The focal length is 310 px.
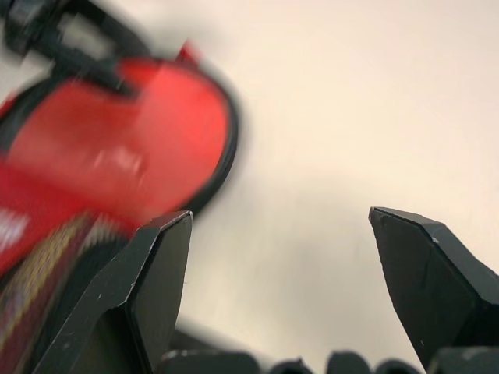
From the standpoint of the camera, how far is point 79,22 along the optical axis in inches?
9.54

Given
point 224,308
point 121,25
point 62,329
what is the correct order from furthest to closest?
1. point 121,25
2. point 224,308
3. point 62,329

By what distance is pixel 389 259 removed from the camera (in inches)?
3.60

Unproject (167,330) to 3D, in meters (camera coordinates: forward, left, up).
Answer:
(0.076, 0.019, -0.036)

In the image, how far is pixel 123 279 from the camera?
0.063 metres

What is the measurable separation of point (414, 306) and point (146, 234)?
0.070 meters

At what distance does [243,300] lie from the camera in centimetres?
18.3

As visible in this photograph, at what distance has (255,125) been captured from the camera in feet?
0.855

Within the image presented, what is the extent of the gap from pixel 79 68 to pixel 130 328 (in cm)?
22.1

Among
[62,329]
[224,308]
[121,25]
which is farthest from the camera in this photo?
[121,25]

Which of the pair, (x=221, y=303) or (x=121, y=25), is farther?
(x=121, y=25)

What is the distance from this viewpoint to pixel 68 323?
0.183ft

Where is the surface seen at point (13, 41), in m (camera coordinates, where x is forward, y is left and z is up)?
(0.203, 0.155, 0.098)

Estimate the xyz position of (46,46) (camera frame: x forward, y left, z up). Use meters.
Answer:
(0.208, 0.137, 0.097)

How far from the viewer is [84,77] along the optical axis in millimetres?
226

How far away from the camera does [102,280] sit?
2.49 inches

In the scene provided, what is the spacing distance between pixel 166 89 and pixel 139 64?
0.125 ft

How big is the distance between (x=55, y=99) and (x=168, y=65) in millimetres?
99

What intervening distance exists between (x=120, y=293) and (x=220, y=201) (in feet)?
0.531

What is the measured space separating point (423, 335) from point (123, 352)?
69mm

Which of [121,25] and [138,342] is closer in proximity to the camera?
[138,342]

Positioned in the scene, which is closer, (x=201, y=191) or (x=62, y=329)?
(x=62, y=329)

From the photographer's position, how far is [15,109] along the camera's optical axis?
23.7 centimetres
